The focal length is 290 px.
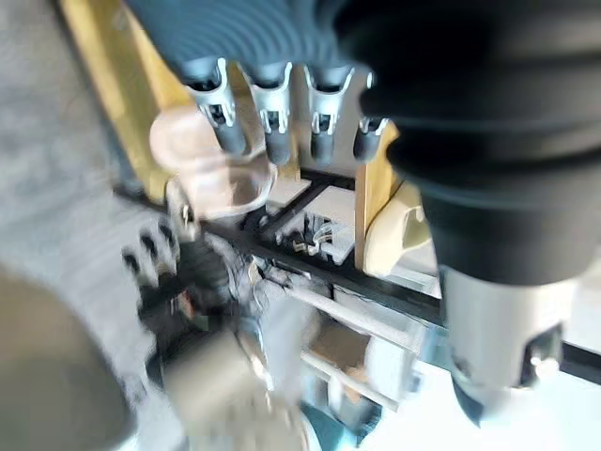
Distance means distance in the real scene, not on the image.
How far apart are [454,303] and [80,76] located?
821 millimetres

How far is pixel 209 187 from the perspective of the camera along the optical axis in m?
0.54

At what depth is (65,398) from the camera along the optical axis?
18.5 centimetres

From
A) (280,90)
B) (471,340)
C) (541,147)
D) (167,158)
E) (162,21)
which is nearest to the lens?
(541,147)

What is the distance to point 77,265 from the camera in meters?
0.73

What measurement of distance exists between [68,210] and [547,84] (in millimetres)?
855

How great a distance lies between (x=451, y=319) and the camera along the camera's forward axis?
0.10m

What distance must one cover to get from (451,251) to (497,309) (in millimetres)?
24

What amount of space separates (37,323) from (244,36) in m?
0.24

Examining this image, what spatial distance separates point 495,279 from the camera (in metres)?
0.08

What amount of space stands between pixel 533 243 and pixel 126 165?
0.87 metres

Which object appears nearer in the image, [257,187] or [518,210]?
[518,210]

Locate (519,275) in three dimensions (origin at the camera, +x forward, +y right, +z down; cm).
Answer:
(7.5, 5.5, 0.8)

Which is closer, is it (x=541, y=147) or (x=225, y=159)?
(x=541, y=147)

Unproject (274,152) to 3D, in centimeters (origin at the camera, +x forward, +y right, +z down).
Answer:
(18.0, -1.9, -5.5)

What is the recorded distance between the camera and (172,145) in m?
0.48

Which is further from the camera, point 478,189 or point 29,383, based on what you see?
point 29,383

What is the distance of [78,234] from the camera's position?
0.71 meters

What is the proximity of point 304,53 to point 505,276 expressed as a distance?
8.2cm

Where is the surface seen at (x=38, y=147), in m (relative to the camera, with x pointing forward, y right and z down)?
(0.597, -0.539, -0.192)

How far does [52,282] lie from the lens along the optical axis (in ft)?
2.28

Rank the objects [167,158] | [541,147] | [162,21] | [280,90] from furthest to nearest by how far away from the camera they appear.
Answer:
[167,158], [280,90], [162,21], [541,147]

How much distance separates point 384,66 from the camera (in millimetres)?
61
